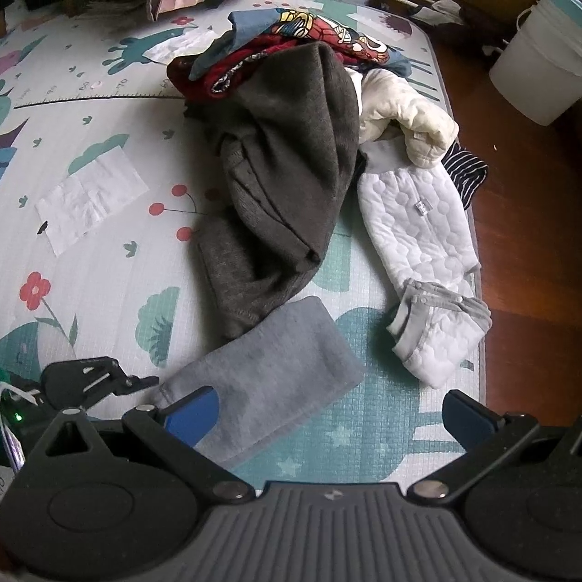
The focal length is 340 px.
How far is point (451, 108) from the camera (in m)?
0.687
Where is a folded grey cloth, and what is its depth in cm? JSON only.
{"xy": [267, 385], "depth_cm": 37.2}
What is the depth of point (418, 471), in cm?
43.0
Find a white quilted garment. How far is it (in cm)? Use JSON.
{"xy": [422, 229], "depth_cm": 48.4}
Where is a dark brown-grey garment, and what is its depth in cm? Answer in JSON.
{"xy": [285, 183], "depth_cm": 41.0}
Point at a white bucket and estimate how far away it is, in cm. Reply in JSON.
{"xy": [551, 60], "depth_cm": 61.7}
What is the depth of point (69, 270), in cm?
37.9
